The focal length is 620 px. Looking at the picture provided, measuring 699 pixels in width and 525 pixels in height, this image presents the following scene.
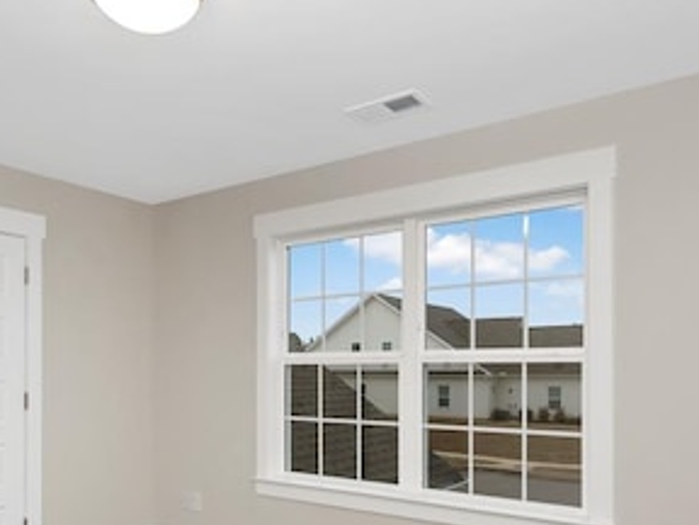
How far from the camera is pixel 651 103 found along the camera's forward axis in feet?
9.76

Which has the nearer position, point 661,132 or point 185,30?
point 185,30

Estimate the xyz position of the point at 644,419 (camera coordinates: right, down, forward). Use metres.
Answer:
(1.27, 0.70, 2.78)

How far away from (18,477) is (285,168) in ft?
8.29

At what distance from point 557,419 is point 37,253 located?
3.19 metres

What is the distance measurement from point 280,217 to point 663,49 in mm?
2192

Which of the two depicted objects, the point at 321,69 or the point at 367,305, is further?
the point at 367,305

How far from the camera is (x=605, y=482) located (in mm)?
2794

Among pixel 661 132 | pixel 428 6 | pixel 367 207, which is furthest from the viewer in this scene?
pixel 367 207

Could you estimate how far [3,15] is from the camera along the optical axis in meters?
2.25

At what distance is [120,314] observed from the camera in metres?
4.31

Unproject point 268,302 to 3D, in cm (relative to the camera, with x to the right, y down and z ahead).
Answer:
(-55, 28, 402)

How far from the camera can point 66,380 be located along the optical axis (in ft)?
12.8

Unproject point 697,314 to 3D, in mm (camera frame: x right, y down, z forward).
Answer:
(1442, 244, 2751)

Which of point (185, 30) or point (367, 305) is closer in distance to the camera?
point (185, 30)

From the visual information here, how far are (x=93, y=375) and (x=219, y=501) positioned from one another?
1221mm

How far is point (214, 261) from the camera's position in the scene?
14.1 feet

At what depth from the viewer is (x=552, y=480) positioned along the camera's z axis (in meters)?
3.03

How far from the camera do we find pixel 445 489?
10.9 ft

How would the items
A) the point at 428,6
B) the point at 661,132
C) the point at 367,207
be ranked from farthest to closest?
the point at 367,207 > the point at 661,132 > the point at 428,6

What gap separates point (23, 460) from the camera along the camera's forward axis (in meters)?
3.57

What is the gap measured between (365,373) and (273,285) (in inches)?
33.8

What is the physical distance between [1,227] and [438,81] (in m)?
2.64
